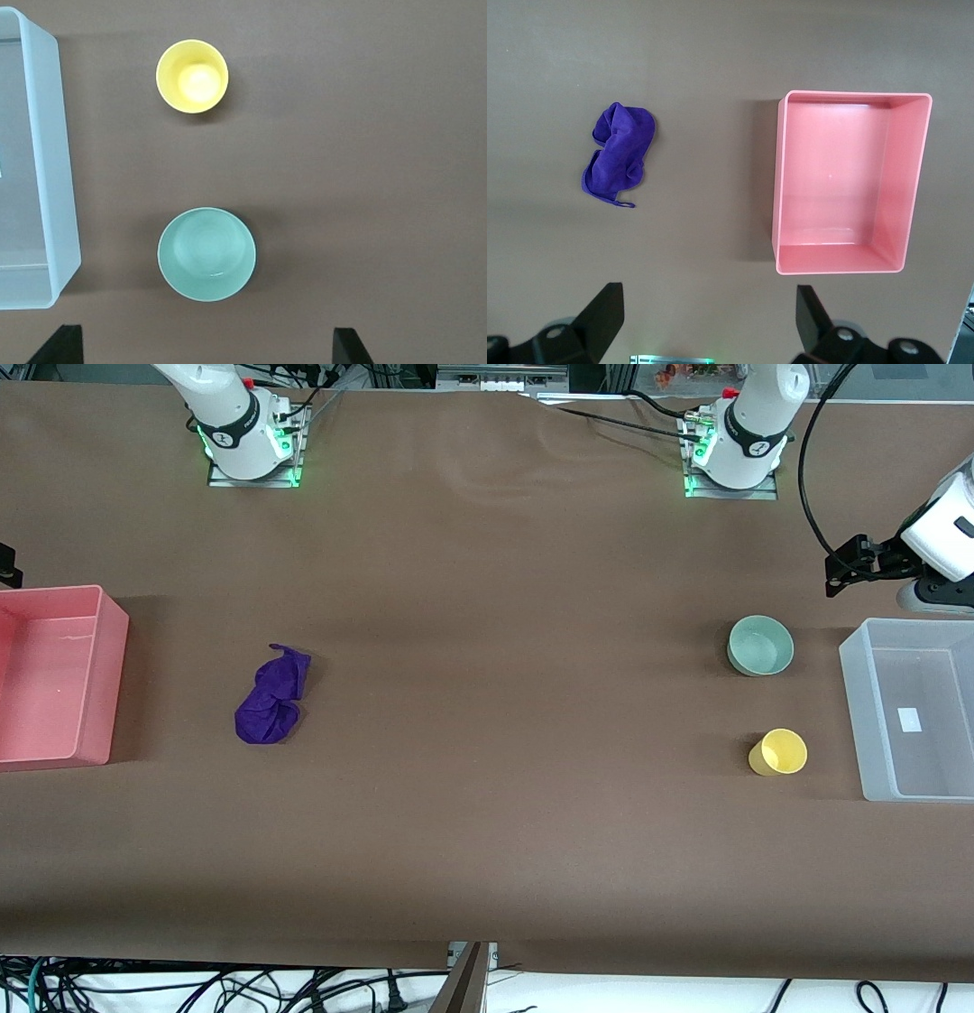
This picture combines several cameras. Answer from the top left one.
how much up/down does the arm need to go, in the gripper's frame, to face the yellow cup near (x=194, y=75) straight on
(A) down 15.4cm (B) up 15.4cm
B
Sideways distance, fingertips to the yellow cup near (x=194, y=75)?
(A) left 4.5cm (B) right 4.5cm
A
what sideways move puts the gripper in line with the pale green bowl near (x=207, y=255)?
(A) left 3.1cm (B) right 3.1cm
A
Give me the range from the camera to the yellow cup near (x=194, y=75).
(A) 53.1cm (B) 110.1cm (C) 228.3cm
A
